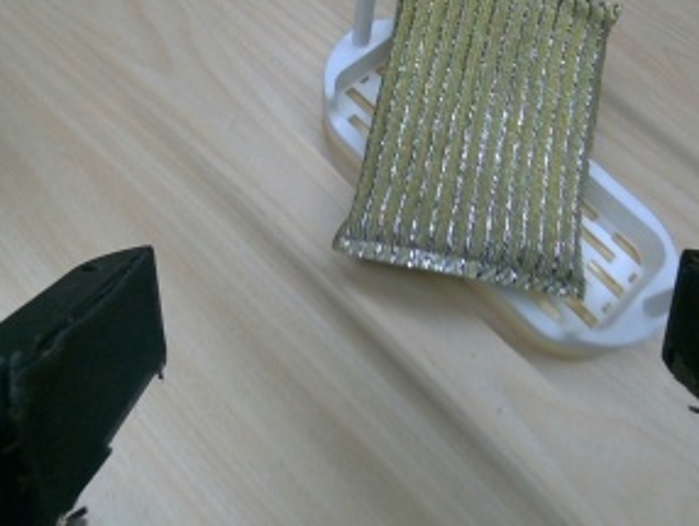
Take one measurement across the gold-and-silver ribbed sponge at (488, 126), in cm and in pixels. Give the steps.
True size ≈ 8.5 cm
Endpoints: (376, 105), (590, 146)
Size in the image = √((590 − 376)² + (146 − 105)²) = 218 px
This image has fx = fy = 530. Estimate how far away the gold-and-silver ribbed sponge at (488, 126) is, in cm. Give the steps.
Distance from the camera = focal length × true size / size in the image = 530 × 8.5 / 218 = 20.7 cm
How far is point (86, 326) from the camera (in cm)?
6.7
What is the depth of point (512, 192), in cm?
19.9
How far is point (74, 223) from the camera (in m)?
0.219
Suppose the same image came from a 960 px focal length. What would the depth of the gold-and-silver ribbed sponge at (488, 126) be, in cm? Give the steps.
Distance from the camera = focal length × true size / size in the image = 960 × 8.5 / 218 = 37.4 cm
